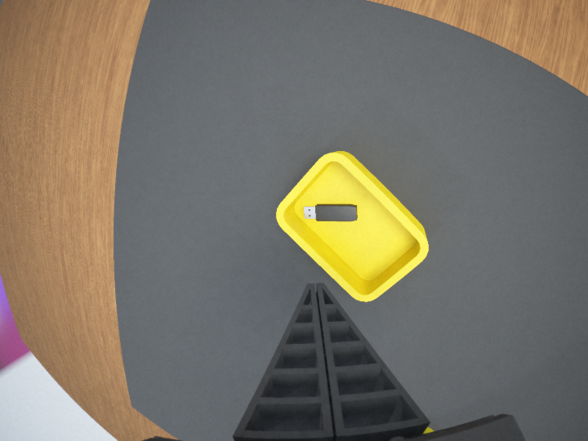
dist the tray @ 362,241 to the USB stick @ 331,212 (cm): 4.1
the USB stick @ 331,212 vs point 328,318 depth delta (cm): 13.3
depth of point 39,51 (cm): 143.7
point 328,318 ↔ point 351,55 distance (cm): 22.0
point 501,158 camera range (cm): 21.7
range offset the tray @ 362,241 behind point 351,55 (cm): 4.1
